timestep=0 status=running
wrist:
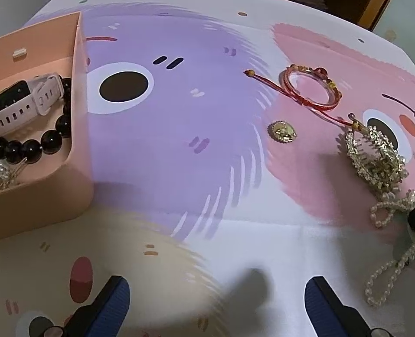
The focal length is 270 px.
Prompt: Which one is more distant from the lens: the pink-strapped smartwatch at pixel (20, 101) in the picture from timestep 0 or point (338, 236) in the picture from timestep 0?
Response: point (338, 236) in the picture from timestep 0

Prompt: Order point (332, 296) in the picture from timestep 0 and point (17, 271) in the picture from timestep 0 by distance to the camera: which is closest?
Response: point (332, 296) in the picture from timestep 0

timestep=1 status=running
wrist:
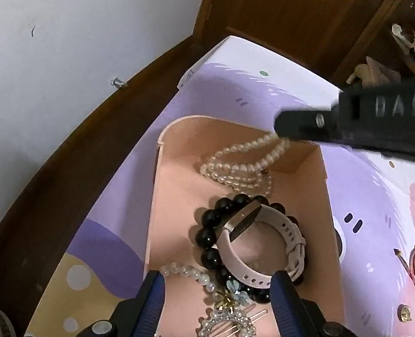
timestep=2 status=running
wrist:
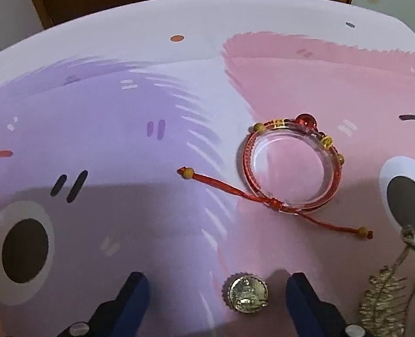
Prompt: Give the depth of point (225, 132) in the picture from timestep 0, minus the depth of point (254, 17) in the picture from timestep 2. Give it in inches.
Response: -2.4

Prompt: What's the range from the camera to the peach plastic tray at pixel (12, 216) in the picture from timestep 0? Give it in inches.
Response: 4.5

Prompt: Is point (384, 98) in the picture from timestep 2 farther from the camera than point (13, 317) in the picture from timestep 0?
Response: yes

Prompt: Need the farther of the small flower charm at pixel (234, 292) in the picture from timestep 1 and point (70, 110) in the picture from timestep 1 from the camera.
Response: point (70, 110) in the picture from timestep 1

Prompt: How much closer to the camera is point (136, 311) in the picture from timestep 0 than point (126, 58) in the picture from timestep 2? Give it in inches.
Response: 3.8

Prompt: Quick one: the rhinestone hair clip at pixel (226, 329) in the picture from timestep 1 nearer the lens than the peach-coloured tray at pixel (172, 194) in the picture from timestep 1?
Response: yes

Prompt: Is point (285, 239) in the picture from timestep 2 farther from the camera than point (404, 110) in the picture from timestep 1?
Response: yes

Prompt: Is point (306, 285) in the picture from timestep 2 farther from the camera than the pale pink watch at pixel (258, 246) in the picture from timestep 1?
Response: no

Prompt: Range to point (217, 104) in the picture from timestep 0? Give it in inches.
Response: 8.2

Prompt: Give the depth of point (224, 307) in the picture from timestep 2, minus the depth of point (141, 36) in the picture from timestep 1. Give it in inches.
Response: -35.7

